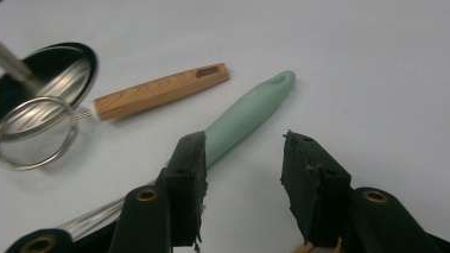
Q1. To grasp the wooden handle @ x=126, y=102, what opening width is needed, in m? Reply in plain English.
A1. A grasp on the wooden handle @ x=126, y=102 requires a jaw opening of about 0.020 m.

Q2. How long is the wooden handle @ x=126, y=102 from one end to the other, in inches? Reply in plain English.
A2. Taking its longest dimension, the wooden handle @ x=126, y=102 measures about 4.7 in.

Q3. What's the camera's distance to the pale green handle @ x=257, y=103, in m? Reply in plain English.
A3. From the lens, the pale green handle @ x=257, y=103 is about 0.194 m away.

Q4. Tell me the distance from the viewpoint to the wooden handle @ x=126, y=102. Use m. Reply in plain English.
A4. Measured from the camera, the wooden handle @ x=126, y=102 is 0.217 m away.

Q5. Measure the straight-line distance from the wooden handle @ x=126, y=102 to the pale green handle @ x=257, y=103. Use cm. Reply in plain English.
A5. The wooden handle @ x=126, y=102 and the pale green handle @ x=257, y=103 sit about 10.9 cm from each other.

